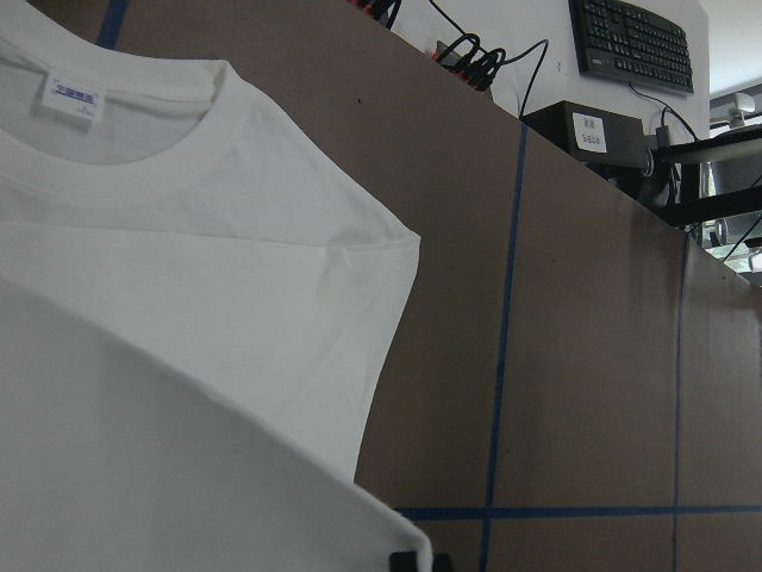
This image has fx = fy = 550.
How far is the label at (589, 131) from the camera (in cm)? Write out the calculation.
True span ≈ 5.3 cm
Edges: (587, 115), (592, 152)
Apparent span = √((592 - 587)² + (152 - 115)²) = 37 px
Depth = focal length × true span / apparent span = 550 × 5.3 / 37 = 78.8 cm
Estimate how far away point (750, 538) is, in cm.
93.3
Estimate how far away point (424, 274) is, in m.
0.489
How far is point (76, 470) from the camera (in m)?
0.271
